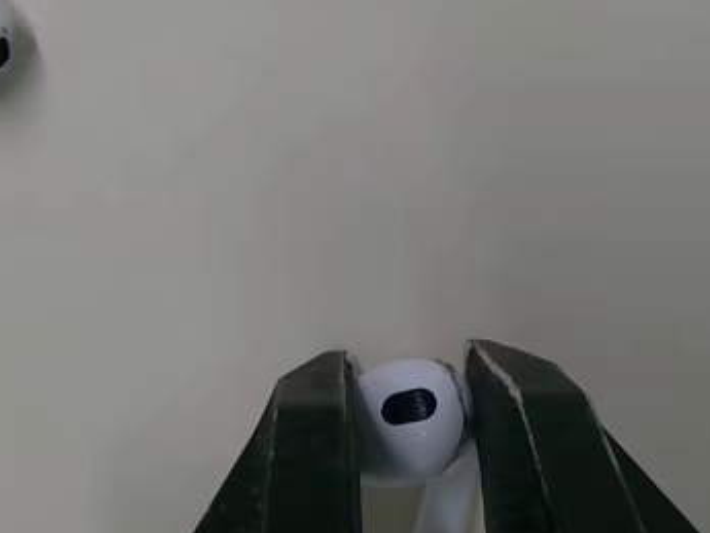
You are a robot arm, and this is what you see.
How far away does the point at (x=560, y=527) sit from the point where this was shot? In cm, please.
=> ~6.5 cm
How far back from the lens is the point at (x=562, y=406)? In cm, please.
=> ~7.7 cm
how far away is the point at (x=478, y=56) from the point at (x=332, y=157)
In cm, please.
=> ~2.4 cm
Depth of the point at (x=332, y=157) from the viewer? In cm, please.
=> ~10.7 cm
